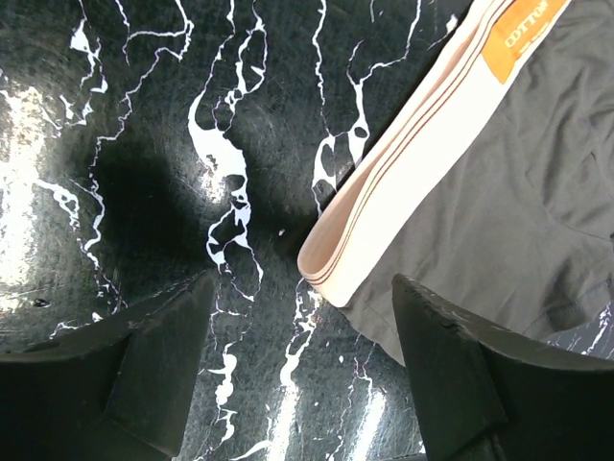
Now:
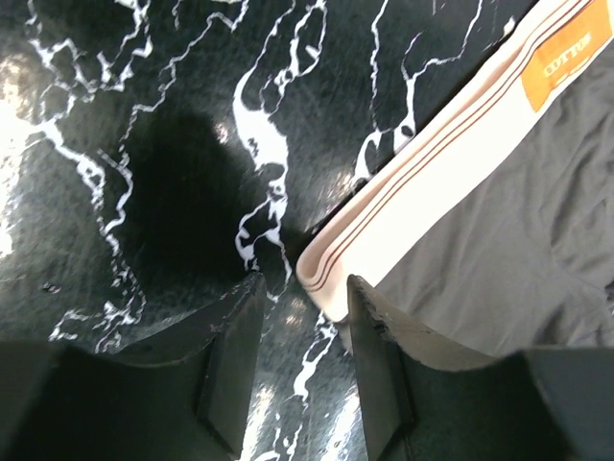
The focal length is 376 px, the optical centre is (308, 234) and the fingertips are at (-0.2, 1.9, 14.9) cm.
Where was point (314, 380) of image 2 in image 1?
[298, 372]
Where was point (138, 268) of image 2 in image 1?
[119, 280]
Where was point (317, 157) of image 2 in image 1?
[274, 165]
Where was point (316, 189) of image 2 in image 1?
[277, 194]
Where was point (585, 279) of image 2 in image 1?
[588, 230]
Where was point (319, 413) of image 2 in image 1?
[308, 402]
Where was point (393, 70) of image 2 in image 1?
[339, 78]
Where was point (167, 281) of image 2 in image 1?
[147, 290]
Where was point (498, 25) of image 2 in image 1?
[440, 24]
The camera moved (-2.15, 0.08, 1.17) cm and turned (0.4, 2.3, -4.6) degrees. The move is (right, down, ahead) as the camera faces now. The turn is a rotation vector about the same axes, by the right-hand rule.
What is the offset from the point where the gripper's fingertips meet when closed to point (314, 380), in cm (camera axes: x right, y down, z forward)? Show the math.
Same point in image 1: (298, 372)
Lens distortion: small
With the camera's turn undone = (298, 372) rotated by (-0.4, -2.3, 4.6) degrees = (272, 373)
Disparity in x = 272 - 314 = -42 px
Pixels from centre = 272 - 308 = -36 px
Depth = (focal length * move right - pixels from centre * move ahead) / disparity = (376 * (-2.15) - (-36) * 1.17) / (-42) = (-808.4 - (-42.12)) / (-42) = -766.28 / (-42) = 18.2 cm
Right of the camera = (x - centre x) * depth / focal length = (314 - 308) * 18.2 / 376 = 0.3 cm
Down from the camera = (y - centre y) * depth / focal length = (380 - 234) * 18.2 / 376 = 7.1 cm
From the fingertips = (right, down, depth) - fingertips = (0.3, 7.1, 18.2) - (-0.2, 1.9, 14.9) = (0.5, 5.2, 3.3) cm
Between the fingers? no
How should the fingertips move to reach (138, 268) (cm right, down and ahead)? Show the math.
Same point in image 1: (119, 280)
Lens distortion: small
With the camera's turn undone = (119, 280) rotated by (-0.4, -2.3, 4.6) degrees = (96, 267)
Disparity in x = 96 - 138 = -42 px
Pixels from centre = 96 - 308 = -212 px
Depth = (focal length * move right - pixels from centre * move ahead) / disparity = (376 * (-2.15) - (-212) * 1.17) / (-42) = (-808.4 - (-248.04)) / (-42) = -560.36 / (-42) = 13.3 cm
Right of the camera = (x - centre x) * depth / focal length = (138 - 308) * 13.3 / 376 = -6.0 cm
Down from the camera = (y - centre y) * depth / focal length = (268 - 234) * 13.3 / 376 = 1.2 cm
From the fingertips = (right, down, depth) - fingertips = (-6.0, 1.2, 13.3) - (-0.2, 1.9, 14.9) = (-5.8, -0.7, -1.6) cm
Between the fingers? no
